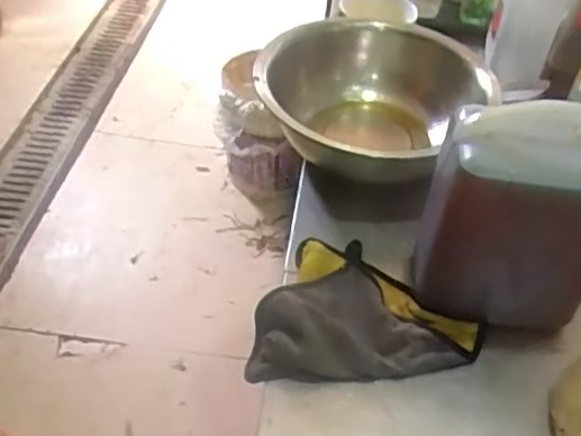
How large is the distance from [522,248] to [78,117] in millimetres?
1808

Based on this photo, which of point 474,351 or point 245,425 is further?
point 245,425

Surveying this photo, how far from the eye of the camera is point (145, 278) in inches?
68.74

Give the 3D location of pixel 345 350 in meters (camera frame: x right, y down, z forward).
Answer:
(0.059, 0.142, 0.698)

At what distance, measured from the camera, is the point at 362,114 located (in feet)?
3.400

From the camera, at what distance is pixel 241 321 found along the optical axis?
1.669 metres

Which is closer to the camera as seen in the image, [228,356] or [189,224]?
[228,356]

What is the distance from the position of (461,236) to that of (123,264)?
125.6 centimetres

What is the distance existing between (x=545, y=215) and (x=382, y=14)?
572 mm

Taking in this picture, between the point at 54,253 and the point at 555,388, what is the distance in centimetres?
144.2

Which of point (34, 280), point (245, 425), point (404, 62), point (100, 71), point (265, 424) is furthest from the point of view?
point (100, 71)

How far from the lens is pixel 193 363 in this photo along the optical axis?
159.3cm

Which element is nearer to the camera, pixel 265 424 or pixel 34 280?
pixel 265 424

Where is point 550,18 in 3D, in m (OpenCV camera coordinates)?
(0.416, -0.320, 1.026)

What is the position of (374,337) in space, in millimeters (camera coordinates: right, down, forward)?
(93, 132, 717)

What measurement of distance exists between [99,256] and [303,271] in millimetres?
1114

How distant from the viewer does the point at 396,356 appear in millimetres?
712

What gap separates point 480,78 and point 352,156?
20.3 centimetres

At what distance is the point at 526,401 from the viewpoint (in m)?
0.692

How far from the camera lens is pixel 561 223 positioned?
64.1cm

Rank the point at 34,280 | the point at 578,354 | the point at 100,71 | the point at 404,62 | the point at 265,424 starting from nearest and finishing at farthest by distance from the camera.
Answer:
1. the point at 265,424
2. the point at 578,354
3. the point at 404,62
4. the point at 34,280
5. the point at 100,71

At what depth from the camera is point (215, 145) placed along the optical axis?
1.945m

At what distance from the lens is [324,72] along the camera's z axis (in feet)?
3.236
